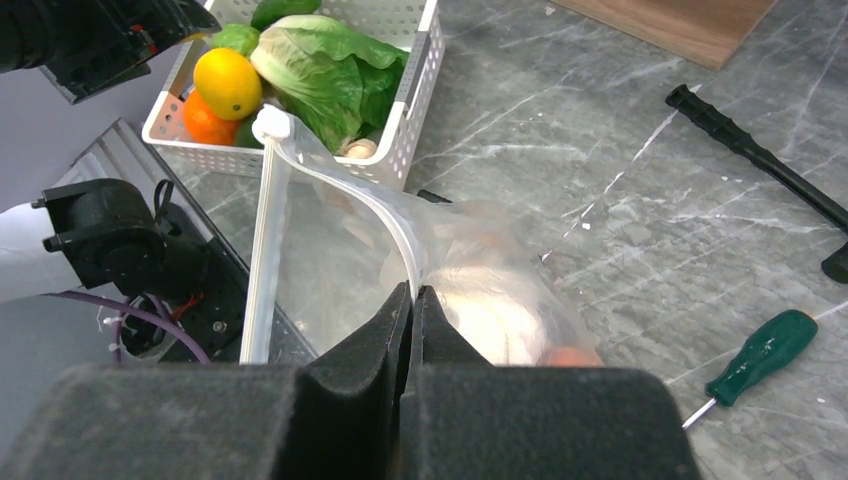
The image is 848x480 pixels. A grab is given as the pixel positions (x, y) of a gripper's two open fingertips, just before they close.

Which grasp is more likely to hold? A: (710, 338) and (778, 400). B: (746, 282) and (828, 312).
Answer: A

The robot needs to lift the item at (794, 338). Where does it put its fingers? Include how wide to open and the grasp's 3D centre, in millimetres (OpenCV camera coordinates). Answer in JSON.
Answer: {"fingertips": [[719, 343], [771, 393]], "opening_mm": 44, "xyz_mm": [229, 95, 314]}

